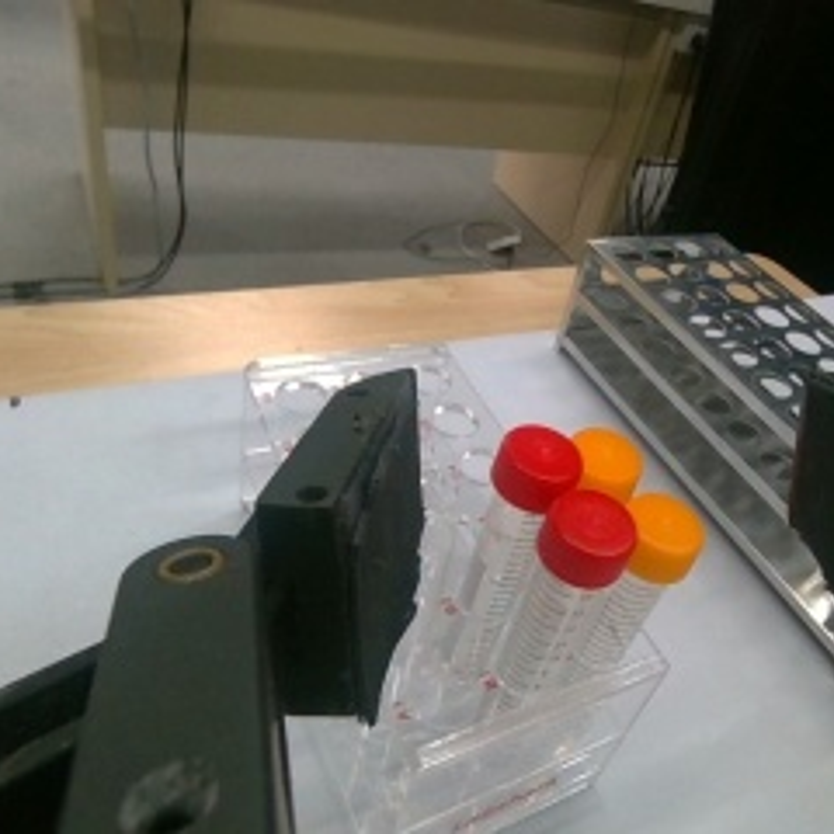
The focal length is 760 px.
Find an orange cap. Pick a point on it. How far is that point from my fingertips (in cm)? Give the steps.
Where the fingertips would meet: pixel (598, 430), depth ~ 11.2 cm
Orange cap: pixel (668, 522), depth ~ 18.1 cm
Forward = object depth - fingertip depth = 18.1 - 11.2 = 6.9 cm
Right of the fingertips ~ 2.3 cm
Down from the fingertips ~ 2.3 cm
Distance = sqrt(forward**2 + right**2 + down**2) = sqrt(6.9**2 + 2.3**2 + 2.3**2) = 7.6 cm
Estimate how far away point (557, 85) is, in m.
1.647
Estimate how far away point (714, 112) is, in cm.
142.4
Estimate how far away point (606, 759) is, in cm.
24.0
